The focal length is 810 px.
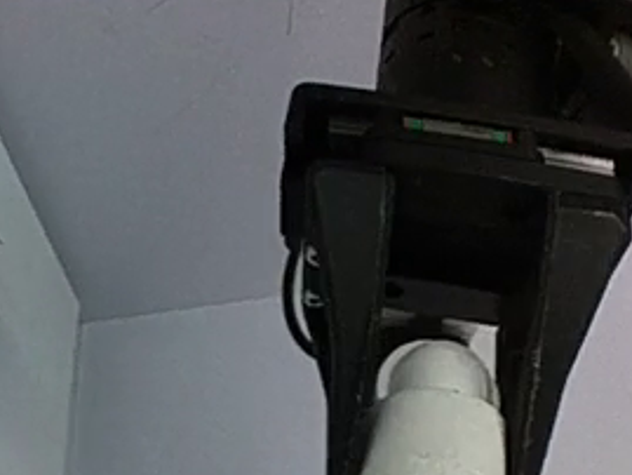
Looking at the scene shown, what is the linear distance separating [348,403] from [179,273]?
654 millimetres

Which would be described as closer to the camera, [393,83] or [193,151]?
[393,83]

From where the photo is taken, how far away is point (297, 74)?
0.670 metres

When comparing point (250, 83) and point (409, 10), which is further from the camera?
point (250, 83)

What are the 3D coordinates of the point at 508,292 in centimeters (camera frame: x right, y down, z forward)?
(5.4, 1.5, 22.2)

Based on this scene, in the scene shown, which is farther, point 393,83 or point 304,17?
point 304,17

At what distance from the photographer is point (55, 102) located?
65.1 centimetres

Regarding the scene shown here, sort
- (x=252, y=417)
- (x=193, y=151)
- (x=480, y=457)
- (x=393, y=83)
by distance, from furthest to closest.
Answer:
(x=252, y=417) > (x=193, y=151) > (x=393, y=83) > (x=480, y=457)

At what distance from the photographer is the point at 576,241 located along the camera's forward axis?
19.4cm

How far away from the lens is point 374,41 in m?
0.656

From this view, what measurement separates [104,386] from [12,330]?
20.6cm

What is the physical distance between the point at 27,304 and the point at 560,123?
0.539m

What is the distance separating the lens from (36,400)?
632 mm

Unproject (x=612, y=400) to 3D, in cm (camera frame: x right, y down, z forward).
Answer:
(29.0, 15.0, 74.2)

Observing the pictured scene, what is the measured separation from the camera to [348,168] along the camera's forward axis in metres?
0.201

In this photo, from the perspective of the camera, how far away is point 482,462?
174 millimetres

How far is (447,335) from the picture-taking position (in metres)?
0.225

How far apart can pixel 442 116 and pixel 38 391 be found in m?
0.530

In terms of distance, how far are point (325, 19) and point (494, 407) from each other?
500mm

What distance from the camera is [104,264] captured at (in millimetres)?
797

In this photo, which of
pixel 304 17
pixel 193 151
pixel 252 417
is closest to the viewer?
pixel 304 17

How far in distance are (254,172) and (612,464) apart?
424mm

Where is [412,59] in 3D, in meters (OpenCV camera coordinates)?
(0.030, -0.054, 0.244)
